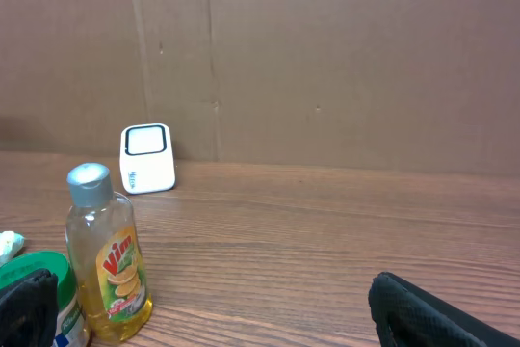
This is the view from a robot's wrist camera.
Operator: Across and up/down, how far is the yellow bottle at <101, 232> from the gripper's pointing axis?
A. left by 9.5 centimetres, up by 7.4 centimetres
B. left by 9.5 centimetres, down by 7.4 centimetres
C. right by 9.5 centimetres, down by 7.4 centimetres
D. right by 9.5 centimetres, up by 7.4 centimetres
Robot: B
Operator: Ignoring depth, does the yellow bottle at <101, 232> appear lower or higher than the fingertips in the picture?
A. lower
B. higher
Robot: B
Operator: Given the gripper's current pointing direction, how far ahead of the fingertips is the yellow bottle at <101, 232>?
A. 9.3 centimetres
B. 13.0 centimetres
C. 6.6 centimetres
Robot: B
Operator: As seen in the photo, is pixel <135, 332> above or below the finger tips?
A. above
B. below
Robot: B
